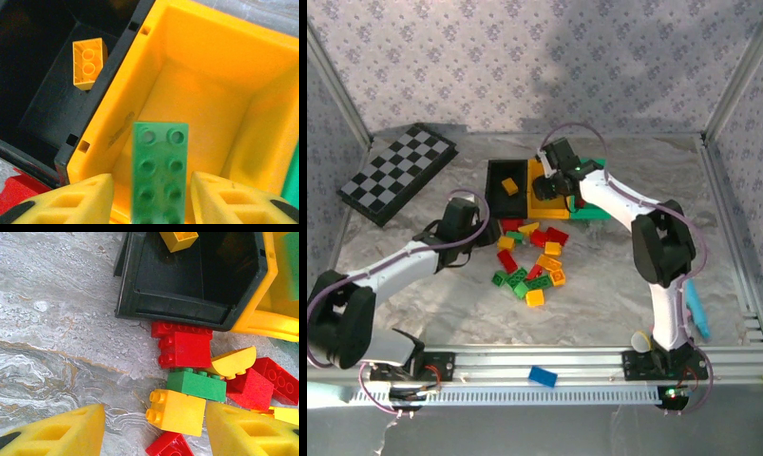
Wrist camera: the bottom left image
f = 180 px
[INFO] the green lego at [196, 385] distance along gripper axis: 6 cm
[INFO] distance, fingertips to the yellow-orange lego at [176, 411]: 7 cm
[INFO] side offset the green lego at [196, 385]: right: 4 cm
